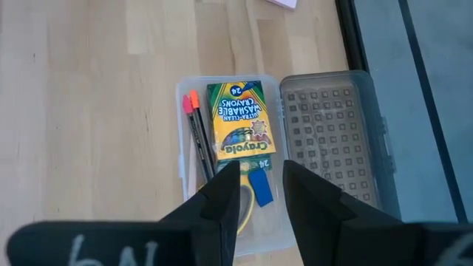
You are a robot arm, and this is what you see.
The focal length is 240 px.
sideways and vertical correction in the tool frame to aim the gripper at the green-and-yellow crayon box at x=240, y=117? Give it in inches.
The sideways and vertical offset from the gripper's axis to the green-and-yellow crayon box at x=240, y=117 is 0.2 inches to the left and 1.2 inches down.

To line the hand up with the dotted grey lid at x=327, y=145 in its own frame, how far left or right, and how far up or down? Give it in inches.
Aligning the claw with the dotted grey lid at x=327, y=145 in the gripper frame takes 4.8 inches to the right and 3.3 inches down.

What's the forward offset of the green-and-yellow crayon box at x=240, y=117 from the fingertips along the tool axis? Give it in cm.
18.7 centimetres forward.

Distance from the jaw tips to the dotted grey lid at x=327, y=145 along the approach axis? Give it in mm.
About 221 millimetres along the axis.

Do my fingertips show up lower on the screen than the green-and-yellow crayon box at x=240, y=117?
Yes.

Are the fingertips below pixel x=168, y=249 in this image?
No.

